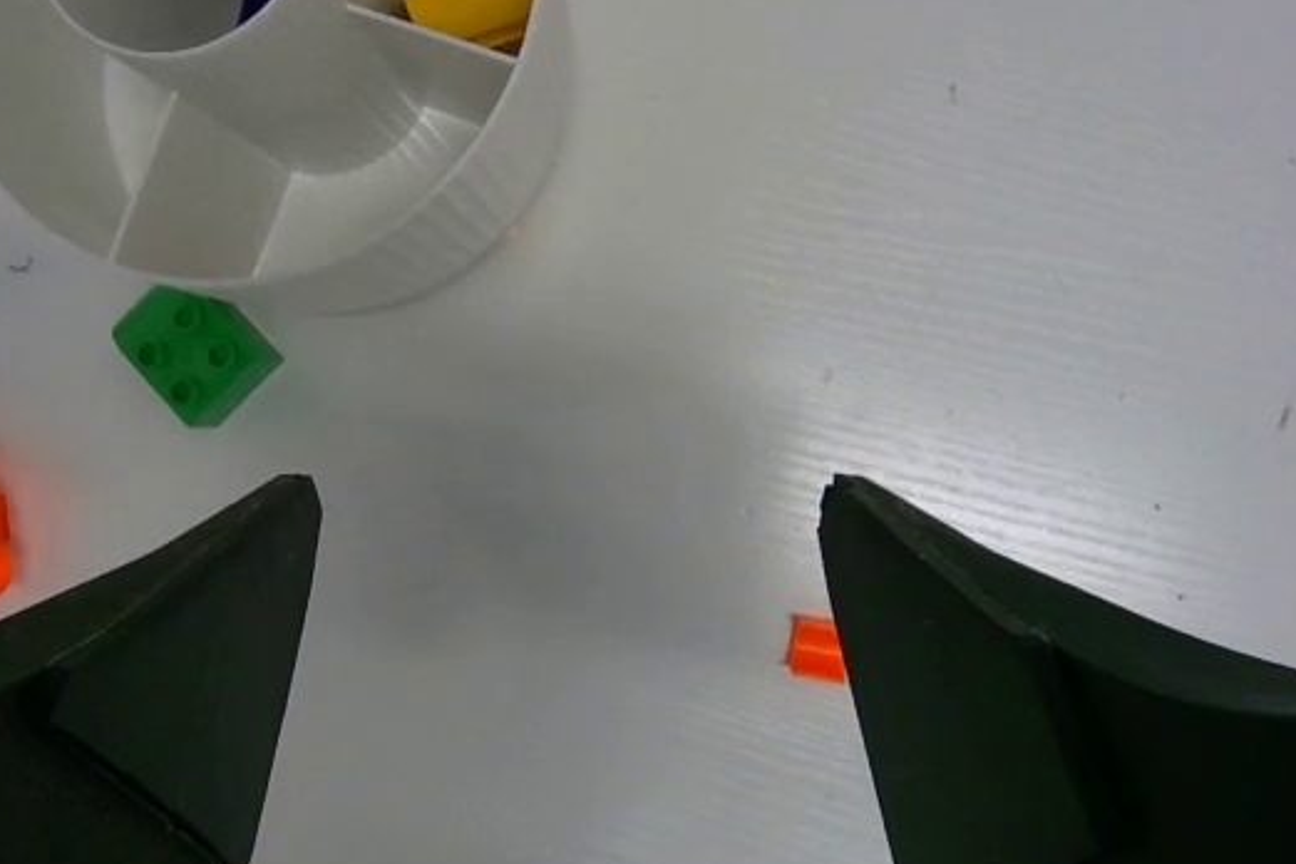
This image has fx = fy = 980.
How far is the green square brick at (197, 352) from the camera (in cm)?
30.6
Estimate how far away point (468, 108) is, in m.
0.270
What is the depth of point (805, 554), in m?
0.291
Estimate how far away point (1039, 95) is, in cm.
29.4
